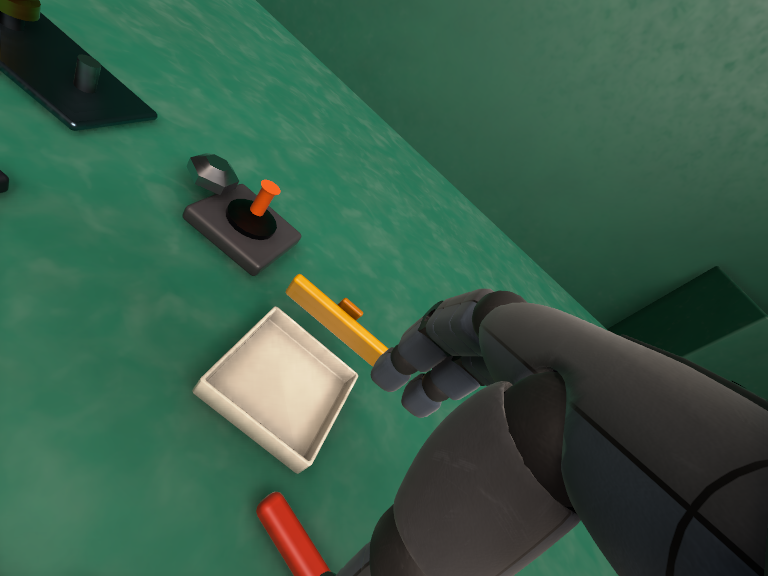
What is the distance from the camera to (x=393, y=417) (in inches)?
14.90

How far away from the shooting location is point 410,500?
0.245 feet

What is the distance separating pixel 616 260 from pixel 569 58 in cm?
86.1

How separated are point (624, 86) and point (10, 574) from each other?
1.85 meters

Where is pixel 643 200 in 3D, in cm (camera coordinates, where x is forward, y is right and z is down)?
(157.5, 106.5, -35.9)

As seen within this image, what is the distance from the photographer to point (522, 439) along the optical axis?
0.07 metres

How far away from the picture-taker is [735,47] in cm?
128.2

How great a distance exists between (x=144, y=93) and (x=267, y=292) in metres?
0.29

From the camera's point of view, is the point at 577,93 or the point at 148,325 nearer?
the point at 148,325

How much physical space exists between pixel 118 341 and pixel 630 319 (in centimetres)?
203.8

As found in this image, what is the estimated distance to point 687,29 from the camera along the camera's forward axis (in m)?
1.30

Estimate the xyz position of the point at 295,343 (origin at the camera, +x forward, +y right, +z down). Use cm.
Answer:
(35.6, -8.2, 5.1)

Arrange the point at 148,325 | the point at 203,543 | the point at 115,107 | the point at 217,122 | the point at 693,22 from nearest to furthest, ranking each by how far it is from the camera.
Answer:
the point at 203,543 → the point at 148,325 → the point at 115,107 → the point at 217,122 → the point at 693,22

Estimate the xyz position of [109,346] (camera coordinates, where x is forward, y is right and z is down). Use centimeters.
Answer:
(26.1, -18.6, 4.0)

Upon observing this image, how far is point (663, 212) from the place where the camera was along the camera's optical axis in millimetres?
1574

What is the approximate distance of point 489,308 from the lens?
4.46 inches

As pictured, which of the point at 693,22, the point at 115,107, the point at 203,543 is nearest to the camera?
the point at 203,543

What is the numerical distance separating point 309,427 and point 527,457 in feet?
0.90

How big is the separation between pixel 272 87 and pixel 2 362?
1.956ft

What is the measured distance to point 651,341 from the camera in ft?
5.26

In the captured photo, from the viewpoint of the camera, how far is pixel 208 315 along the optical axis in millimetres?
321

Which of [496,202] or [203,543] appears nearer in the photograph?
[203,543]
